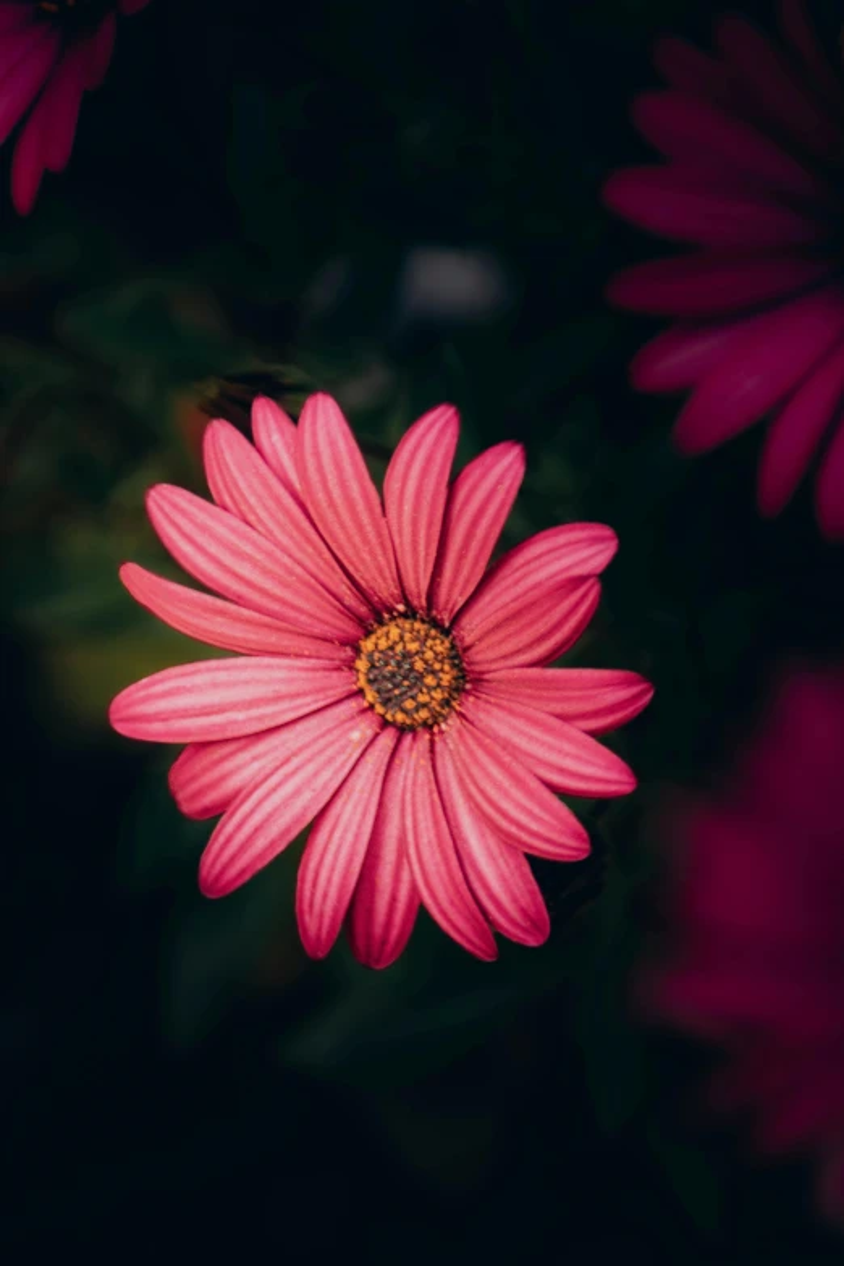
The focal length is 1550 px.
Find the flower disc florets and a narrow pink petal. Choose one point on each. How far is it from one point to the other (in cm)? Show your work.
Flower disc florets: at (409, 671), depth ≈ 17.2 cm
Narrow pink petal: at (225, 699), depth ≈ 16.1 cm
Offset across the image ≈ 1.9 cm
Depth offset = 17.2 - 16.1 = 1.1 cm
Straight-line distance = sqrt(offset across the image^2 + depth offset^2) = sqrt(1.9^2 + 1.1^2) = 2.2 cm
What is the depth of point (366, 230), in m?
0.196
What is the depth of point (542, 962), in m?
0.189
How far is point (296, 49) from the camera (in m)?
0.193
